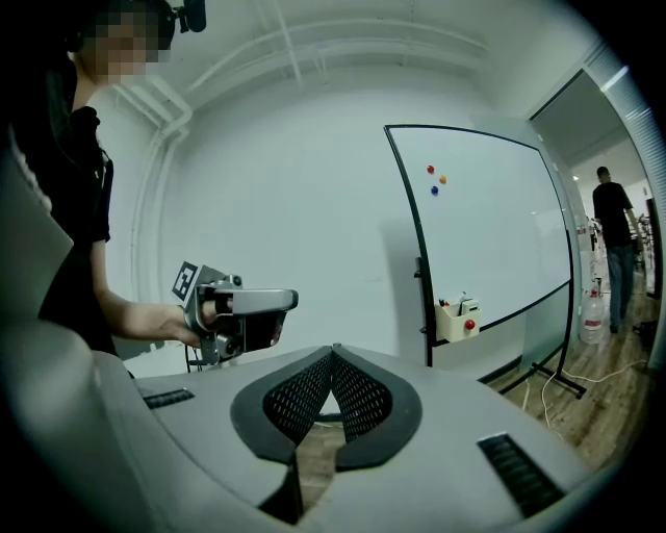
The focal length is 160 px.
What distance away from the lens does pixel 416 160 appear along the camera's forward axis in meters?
0.474

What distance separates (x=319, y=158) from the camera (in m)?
1.018

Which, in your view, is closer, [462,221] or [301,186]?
[462,221]

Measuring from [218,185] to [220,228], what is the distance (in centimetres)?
41.6

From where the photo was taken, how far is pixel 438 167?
0.466 metres

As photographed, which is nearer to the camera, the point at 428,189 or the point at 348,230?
the point at 428,189

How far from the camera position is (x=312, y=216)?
98.9 cm

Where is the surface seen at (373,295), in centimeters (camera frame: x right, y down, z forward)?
(23.6, 17.6, 91.3)

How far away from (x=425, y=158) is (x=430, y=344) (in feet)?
2.185

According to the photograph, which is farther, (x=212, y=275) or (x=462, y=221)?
(x=462, y=221)

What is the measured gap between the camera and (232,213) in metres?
1.048

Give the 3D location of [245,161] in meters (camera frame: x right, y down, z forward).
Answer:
(-0.743, -0.875, 1.081)

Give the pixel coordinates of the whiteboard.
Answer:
[489, 229]

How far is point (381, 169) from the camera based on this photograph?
96.6cm

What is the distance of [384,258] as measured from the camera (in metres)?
0.921

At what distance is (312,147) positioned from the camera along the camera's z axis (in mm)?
1033

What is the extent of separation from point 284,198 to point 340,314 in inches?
33.93

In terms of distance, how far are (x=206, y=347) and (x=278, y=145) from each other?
57.03 inches
